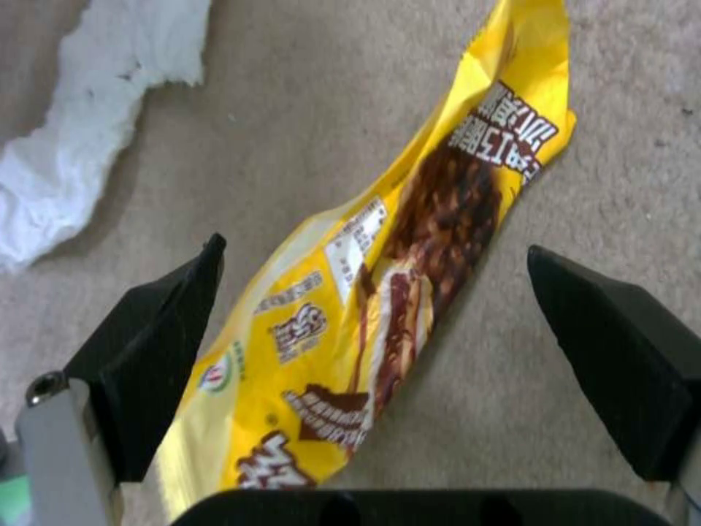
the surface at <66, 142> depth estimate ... 181 mm
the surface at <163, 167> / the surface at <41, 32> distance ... 129 mm
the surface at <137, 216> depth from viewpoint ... 171 mm
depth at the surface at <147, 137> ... 174 mm
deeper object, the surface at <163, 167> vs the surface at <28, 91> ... the surface at <28, 91>
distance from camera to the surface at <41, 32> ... 213 mm
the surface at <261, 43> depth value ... 167 mm
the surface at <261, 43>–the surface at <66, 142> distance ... 109 mm
